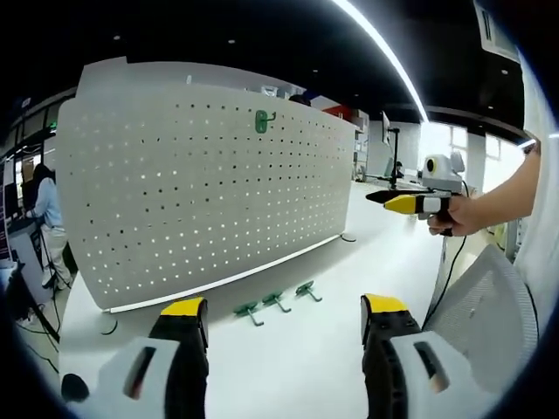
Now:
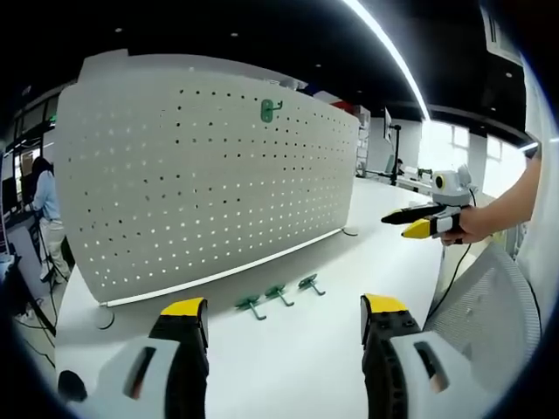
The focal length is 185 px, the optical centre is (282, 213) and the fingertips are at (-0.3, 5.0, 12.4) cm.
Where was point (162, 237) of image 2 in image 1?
[161, 247]
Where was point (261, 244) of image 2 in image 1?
[259, 252]
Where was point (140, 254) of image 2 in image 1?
[141, 263]
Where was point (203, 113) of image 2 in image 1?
[198, 126]
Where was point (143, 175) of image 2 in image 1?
[142, 187]
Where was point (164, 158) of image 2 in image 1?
[162, 171]
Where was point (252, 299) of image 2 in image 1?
[250, 306]
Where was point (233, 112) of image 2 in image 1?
[228, 124]
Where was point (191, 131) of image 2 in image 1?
[188, 144]
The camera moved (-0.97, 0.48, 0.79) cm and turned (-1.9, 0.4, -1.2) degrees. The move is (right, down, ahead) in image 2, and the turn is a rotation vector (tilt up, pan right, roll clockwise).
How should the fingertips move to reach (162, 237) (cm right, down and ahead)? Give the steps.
Match in image 1: (161, 247)
Lens distortion: too large to triangulate
Depth ≈ 24.6 cm
Right of the camera ≈ -19.1 cm
Down from the camera ≈ 3.8 cm
From the fingertips = (right, down, depth) - fingertips = (-19.1, 3.8, 24.6) - (-0.3, 5.0, 12.4) = (-18.8, -1.2, 12.2) cm
Between the fingers? no
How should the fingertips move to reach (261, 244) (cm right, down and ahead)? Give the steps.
Match in image 1: (259, 252)
Lens distortion: small
Without the rotation = (259, 252) rotated by (1.9, -0.4, 1.2) degrees = (257, 245)
Parallax in x = 257 - 261 = -4 px, too small to triangulate
Depth ≈ 38.9 cm
Right of the camera = (x - centre x) × depth / focal length = (261 - 282) × 38.9 / 185 = -4.4 cm
Down from the camera = (y - centre y) × depth / focal length = (244 - 213) × 38.9 / 185 = 6.5 cm
From the fingertips = (right, down, depth) - fingertips = (-4.4, 6.5, 38.9) - (-0.3, 5.0, 12.4) = (-4.1, 1.5, 26.5) cm
Between the fingers? no
